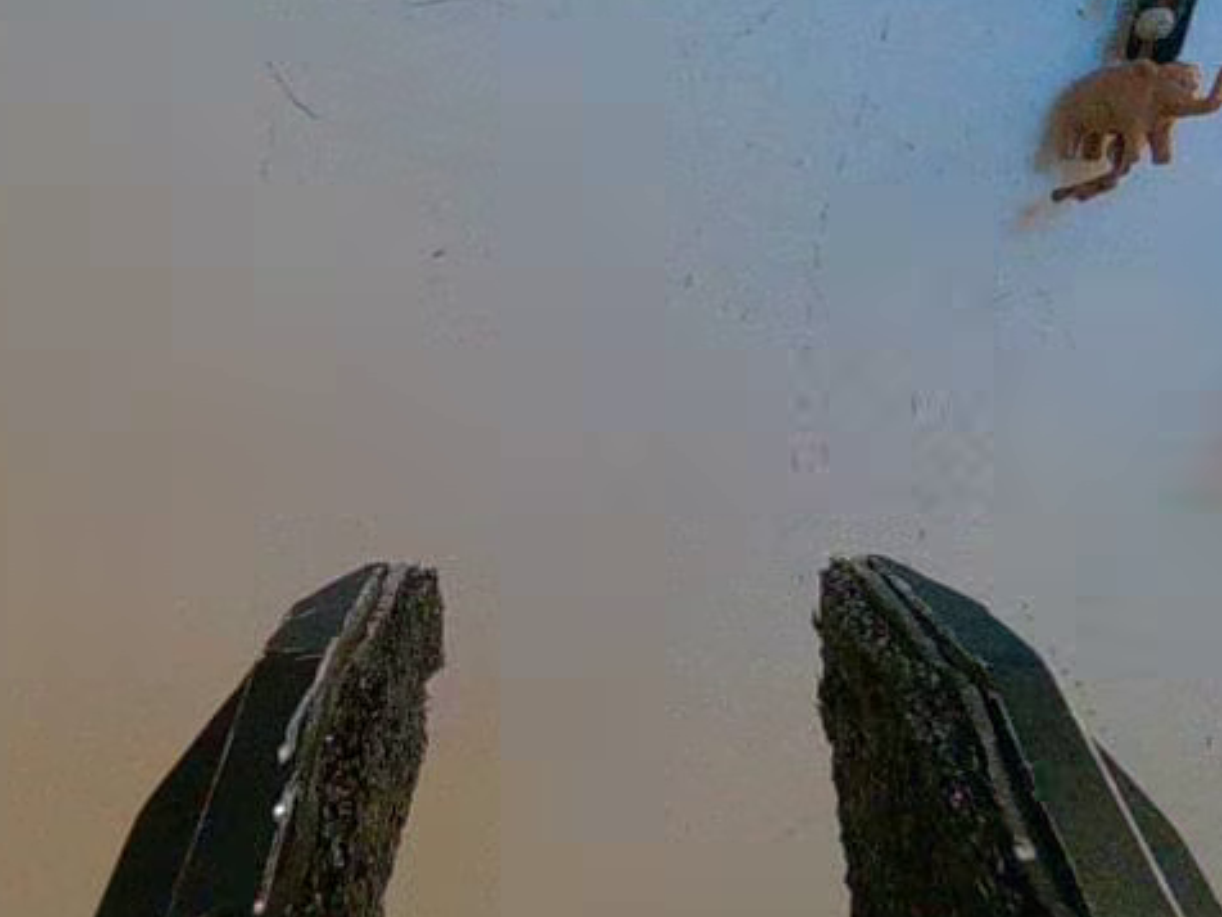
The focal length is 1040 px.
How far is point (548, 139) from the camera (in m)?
0.209
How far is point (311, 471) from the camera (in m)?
0.239
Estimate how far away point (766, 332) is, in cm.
22.6
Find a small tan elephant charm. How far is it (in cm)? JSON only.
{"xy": [1125, 111], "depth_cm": 18.9}
